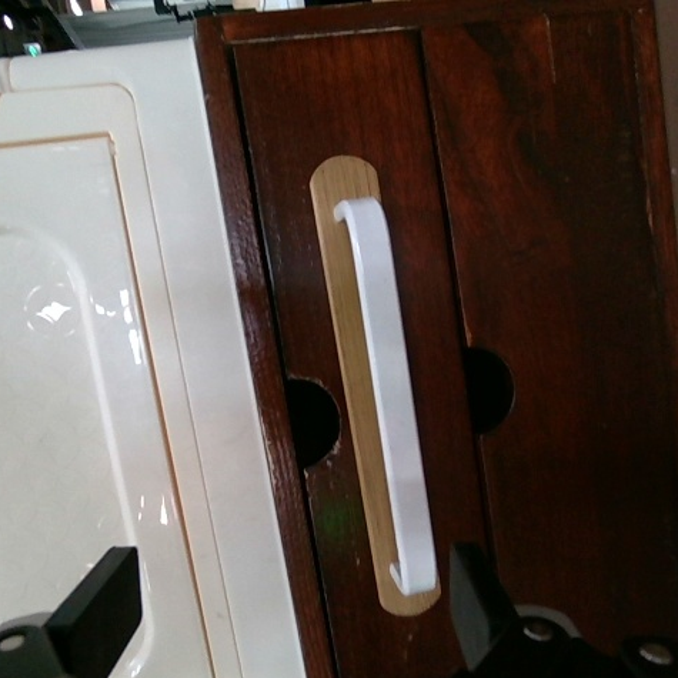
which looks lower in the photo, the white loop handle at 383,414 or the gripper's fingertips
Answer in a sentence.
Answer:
The gripper's fingertips are lower in the photo.
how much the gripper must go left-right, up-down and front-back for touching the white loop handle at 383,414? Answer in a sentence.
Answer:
Relative to the jaws and in their own frame, the white loop handle at 383,414 is 0.032m right, 0.019m up and 0.053m forward.
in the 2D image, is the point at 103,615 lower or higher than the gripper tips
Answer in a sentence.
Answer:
The point at 103,615 is lower in the 2D image.
